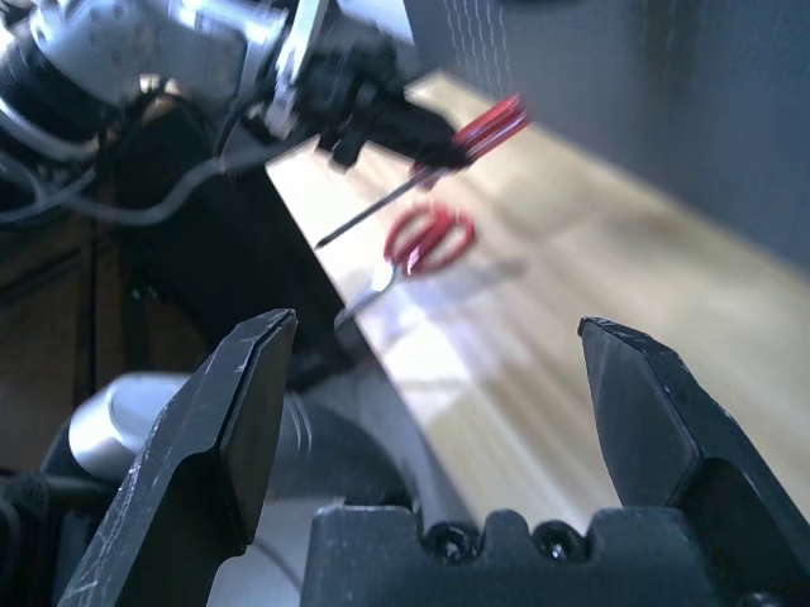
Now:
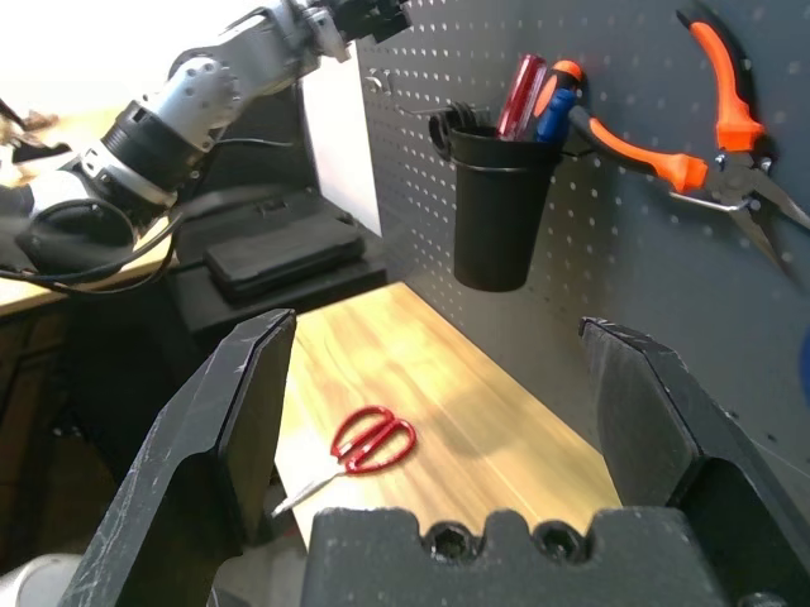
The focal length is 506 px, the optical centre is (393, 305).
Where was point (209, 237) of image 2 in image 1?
hidden
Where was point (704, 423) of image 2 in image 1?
on the gripper
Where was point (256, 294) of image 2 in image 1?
hidden
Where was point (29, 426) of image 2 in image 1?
[119, 300]
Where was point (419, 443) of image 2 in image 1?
[479, 234]
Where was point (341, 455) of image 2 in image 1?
[395, 259]
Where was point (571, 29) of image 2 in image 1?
out of view
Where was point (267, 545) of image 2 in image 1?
[350, 373]
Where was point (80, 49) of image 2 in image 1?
out of view
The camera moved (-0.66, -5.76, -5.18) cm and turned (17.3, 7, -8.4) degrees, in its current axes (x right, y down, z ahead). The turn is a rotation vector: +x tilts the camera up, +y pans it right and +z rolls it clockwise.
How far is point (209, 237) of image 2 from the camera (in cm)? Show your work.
In image 1: hidden, so can't triangulate
Estimated depth ≈ 141.3 cm
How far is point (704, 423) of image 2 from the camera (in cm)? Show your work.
In image 1: it moves with the camera, so can't triangulate
Estimated depth ≈ 8.3 cm
